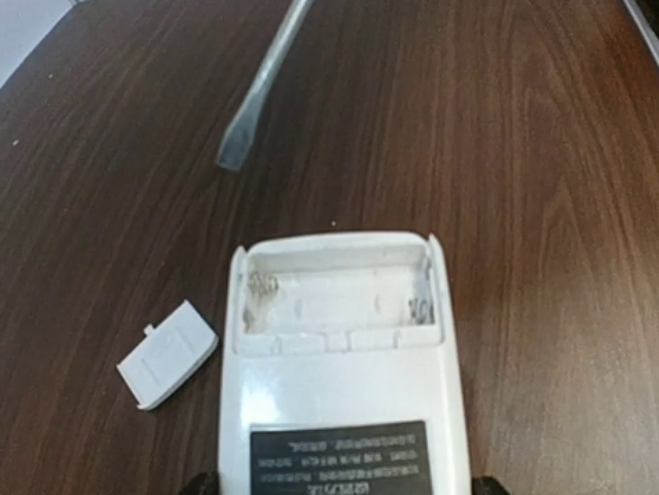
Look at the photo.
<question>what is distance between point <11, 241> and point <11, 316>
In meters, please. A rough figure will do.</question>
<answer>Roughly 0.07 meters.</answer>
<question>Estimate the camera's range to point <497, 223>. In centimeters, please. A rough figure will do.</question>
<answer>Roughly 20 centimeters.</answer>
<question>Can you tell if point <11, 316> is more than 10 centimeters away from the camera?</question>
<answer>Yes.</answer>
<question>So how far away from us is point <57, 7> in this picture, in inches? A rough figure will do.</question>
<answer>Roughly 23 inches.</answer>
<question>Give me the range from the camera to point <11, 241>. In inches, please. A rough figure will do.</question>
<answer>Roughly 12 inches.</answer>
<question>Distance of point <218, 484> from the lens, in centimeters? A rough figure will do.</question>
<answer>Roughly 9 centimeters.</answer>
